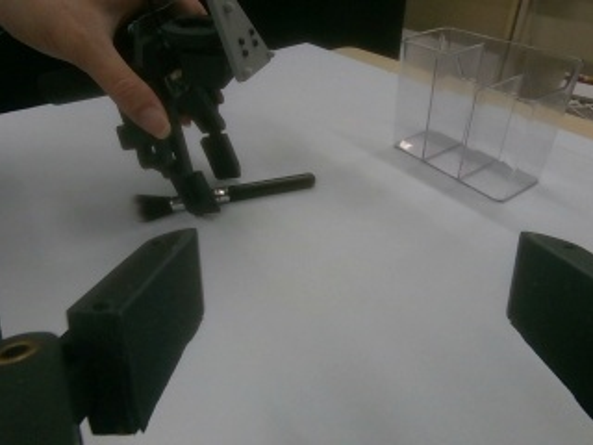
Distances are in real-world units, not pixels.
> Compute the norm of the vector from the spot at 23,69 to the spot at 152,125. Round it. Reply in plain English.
The actual distance between the spot at 23,69 and the spot at 152,125 is close to 97 cm.
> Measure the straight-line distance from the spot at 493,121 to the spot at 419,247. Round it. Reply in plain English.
The distance separating the spot at 493,121 and the spot at 419,247 is roughly 11 cm.
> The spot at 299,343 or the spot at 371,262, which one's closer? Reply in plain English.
Out of the spot at 371,262 and the spot at 299,343, closest to the camera is the spot at 299,343.
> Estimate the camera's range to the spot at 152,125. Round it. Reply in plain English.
The spot at 152,125 sits 24 cm from the camera.
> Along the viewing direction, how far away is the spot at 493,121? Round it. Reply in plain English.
The camera's distance to the spot at 493,121 comes out to 29 cm.
